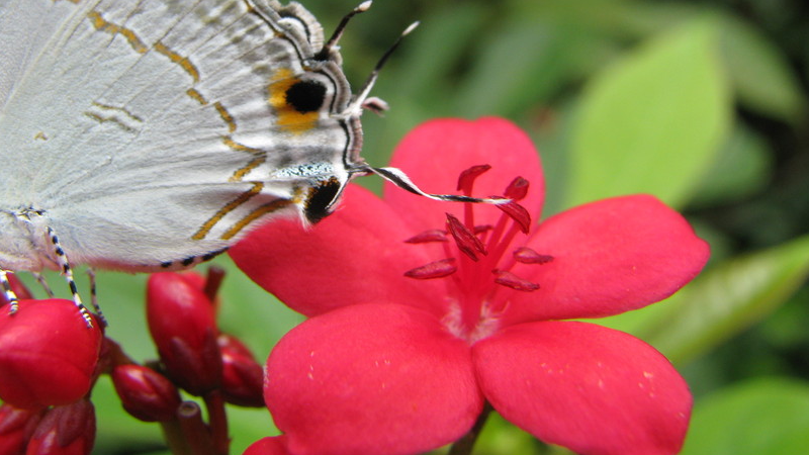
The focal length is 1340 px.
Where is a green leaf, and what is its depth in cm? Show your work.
Position in the image: (652, 120)
Edges: (571, 205), (715, 29)
Size in the image = √((715 − 571)² + (205 − 29)²) = 227 px
True size ≈ 1.8 cm
Distance = focal length × true size ÷ size in the image = 1340 × 1.8 ÷ 227 = 10.6 cm
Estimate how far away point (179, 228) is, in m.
0.079
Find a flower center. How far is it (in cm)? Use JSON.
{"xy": [481, 258], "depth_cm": 7.6}
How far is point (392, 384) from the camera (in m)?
0.066
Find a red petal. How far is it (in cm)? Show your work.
Position in the image: (586, 391)
Edges: (472, 349), (687, 426)
Size in the image = √((687 − 472)² + (426 − 349)²) = 228 px
True size ≈ 1.1 cm
Distance = focal length × true size ÷ size in the image = 1340 × 1.1 ÷ 228 = 6.5 cm
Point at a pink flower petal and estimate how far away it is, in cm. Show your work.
Position in the image: (341, 260)
Edges: (230, 254), (436, 258)
Size in the image = √((436 − 230)² + (258 − 254)²) = 206 px
True size ≈ 1.1 cm
Distance = focal length × true size ÷ size in the image = 1340 × 1.1 ÷ 206 = 7.2 cm
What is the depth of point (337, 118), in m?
0.079
